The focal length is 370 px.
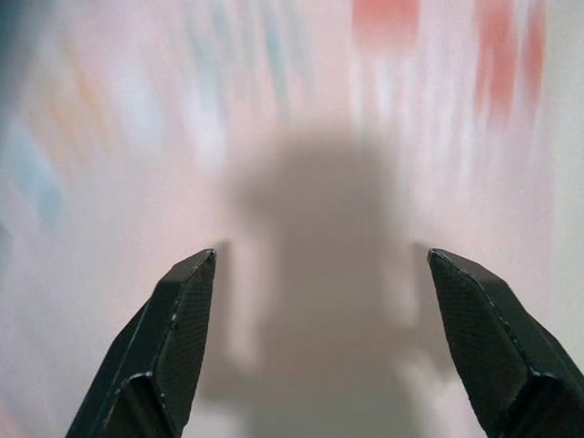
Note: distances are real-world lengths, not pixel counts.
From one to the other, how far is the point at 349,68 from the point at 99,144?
97mm

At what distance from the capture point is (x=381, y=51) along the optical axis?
5.25 inches

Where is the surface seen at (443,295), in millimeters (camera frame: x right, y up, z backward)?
(42, -23, -105)

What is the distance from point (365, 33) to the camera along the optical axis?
0.439ft

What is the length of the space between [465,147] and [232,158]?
0.09 metres

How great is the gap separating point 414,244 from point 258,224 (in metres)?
0.06

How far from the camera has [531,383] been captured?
0.07 m

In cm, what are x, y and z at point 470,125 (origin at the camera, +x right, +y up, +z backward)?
(6.7, 3.3, -13.9)

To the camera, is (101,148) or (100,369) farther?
(101,148)

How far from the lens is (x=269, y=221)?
13.5 cm

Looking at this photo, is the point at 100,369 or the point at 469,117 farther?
the point at 469,117

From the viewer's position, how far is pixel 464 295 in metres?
0.09

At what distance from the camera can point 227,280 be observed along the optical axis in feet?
0.44

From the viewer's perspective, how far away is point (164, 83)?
0.14 metres

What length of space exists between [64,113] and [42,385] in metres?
0.10

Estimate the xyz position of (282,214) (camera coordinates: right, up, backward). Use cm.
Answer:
(-0.4, 0.0, -13.5)

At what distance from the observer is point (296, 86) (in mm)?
133

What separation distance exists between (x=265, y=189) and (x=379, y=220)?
0.04 metres

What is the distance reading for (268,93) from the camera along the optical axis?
0.13 meters

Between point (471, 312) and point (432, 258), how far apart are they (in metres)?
0.03

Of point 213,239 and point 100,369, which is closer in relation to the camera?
point 100,369
